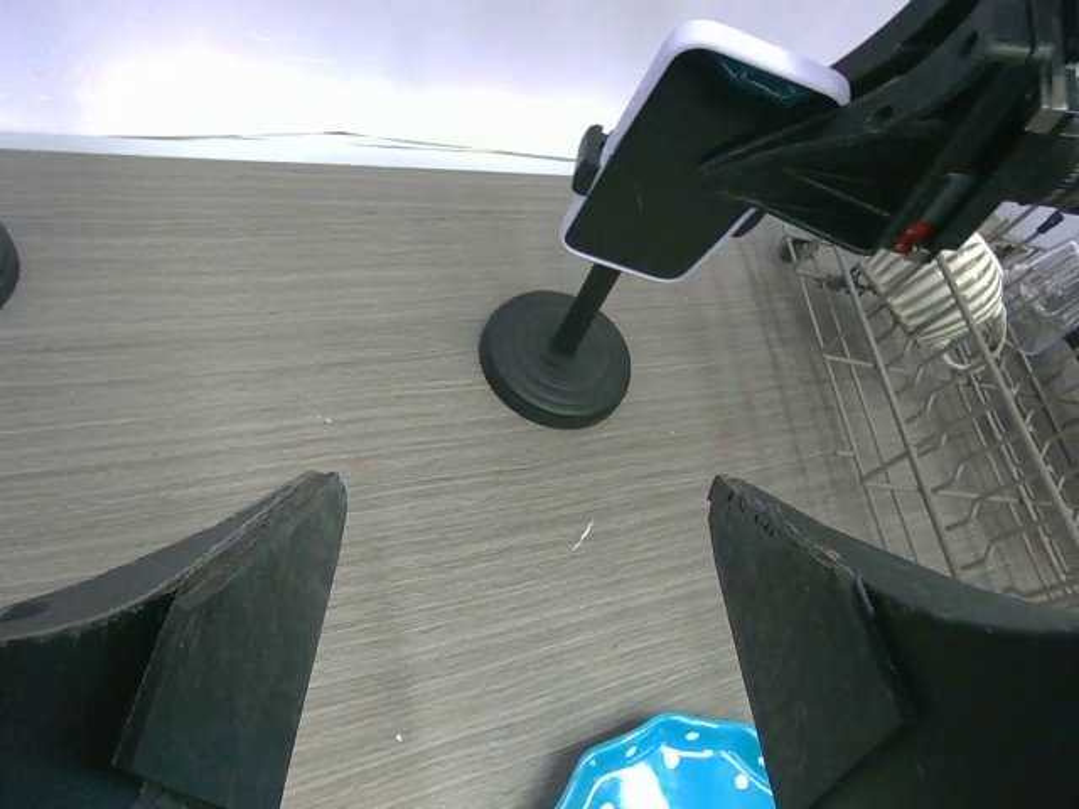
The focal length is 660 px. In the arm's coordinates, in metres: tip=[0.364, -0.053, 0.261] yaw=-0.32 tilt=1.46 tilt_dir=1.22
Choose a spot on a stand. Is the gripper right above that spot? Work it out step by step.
Stand: pixel (552, 353)
Going straight down, the gripper lands at: (401, 689)
Offset right in the image ≈ 0.078 m
Offset up in the image ≈ 0.218 m
Image right, in the arm's axes = (cos(yaw), sin(yaw)) = (cos(-0.32), sin(-0.32)) = (0.949, -0.315)
Image up, in the arm's axes = (-sin(yaw), cos(yaw)) = (0.315, 0.949)
Move = offset right · image right + offset up · image up = 0.078 · (0.949, -0.315) + 0.218 · (0.315, 0.949) = (0.143, 0.182) m
New position = tip + move = (0.364, -0.053) + (0.143, 0.182) = (0.507, 0.129) m
Distance to move = √(0.143² + 0.182²) = 0.231 m
Lined up (within 0.02 m)? 0.231 ≥ 0.02, so no
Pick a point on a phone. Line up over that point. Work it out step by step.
Phone: pixel (717, 88)
Going straight down, the gripper lands at: (401, 689)
Offset right in the image ≈ 0.069 m
Offset up in the image ≈ 0.165 m
Image right, in the arm's axes = (cos(yaw), sin(yaw)) = (cos(-0.32), sin(-0.32)) = (0.949, -0.315)
Image up, in the arm's axes = (-sin(yaw), cos(yaw)) = (0.315, 0.949)
Move = offset right · image right + offset up · image up = 0.069 · (0.949, -0.315) + 0.165 · (0.315, 0.949) = (0.117, 0.135) m
New position = tip + move = (0.364, -0.053) + (0.117, 0.135) = (0.481, 0.082) m
Distance to move = √(0.117² + 0.135²) = 0.179 m
Lined up to begin with (within 0.02 m)? 0.179 ≥ 0.02, so no
